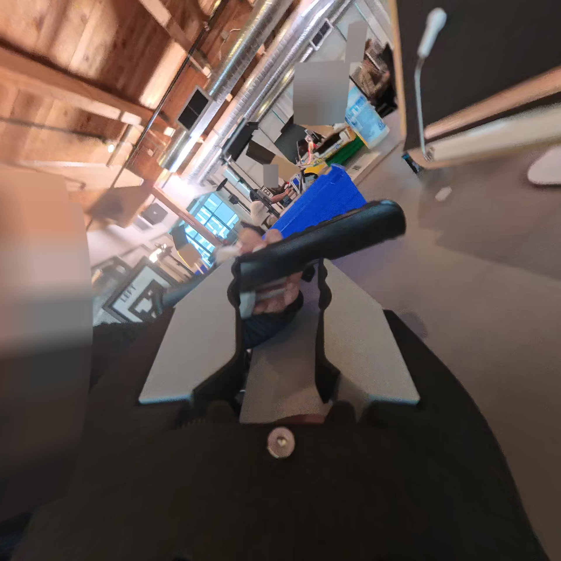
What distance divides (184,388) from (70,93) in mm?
3764

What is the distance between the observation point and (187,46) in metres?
3.232

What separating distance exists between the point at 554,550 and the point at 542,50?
0.229 m

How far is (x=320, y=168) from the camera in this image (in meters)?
1.657

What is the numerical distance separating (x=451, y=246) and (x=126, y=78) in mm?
4777

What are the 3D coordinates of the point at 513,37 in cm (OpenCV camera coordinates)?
(13.1, -13.7, 13.3)

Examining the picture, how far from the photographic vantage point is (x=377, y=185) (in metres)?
0.547

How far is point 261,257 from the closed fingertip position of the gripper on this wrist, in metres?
0.012

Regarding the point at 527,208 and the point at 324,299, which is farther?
the point at 527,208

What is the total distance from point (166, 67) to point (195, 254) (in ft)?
11.003

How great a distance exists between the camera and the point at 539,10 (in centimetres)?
11.9

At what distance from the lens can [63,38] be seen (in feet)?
7.833

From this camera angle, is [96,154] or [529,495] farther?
[96,154]

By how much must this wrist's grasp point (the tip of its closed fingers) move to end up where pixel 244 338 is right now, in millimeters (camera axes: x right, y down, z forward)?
(-65, 119, 274)

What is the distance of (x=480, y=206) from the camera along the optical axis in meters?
0.250

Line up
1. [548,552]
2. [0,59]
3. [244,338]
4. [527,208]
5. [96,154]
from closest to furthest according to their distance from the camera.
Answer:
1. [548,552]
2. [527,208]
3. [244,338]
4. [0,59]
5. [96,154]

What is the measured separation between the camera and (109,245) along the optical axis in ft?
15.645

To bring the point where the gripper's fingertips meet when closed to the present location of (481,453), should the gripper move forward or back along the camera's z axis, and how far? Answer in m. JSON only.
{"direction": "back", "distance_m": 0.101}

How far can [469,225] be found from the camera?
243 millimetres

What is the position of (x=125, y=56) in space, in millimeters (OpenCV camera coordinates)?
(-2017, -2912, 3057)

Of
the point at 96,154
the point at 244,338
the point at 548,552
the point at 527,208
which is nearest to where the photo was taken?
the point at 548,552

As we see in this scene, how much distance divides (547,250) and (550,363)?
0.293ft

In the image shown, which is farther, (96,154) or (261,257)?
(96,154)

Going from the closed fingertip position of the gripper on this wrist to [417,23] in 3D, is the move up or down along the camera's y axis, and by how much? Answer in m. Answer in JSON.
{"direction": "up", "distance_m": 0.197}

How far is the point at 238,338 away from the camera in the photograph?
0.079 meters

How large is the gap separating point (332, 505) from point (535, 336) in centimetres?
17.6

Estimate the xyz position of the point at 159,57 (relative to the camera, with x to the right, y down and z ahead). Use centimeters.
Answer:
(-178.9, -331.1, 349.4)
